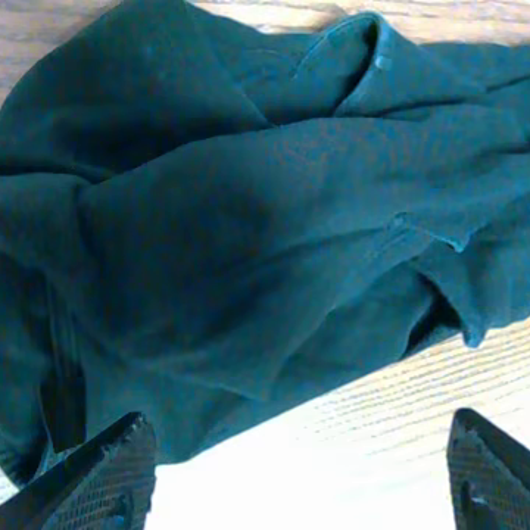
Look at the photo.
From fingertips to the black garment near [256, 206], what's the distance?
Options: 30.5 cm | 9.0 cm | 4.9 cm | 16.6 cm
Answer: 9.0 cm
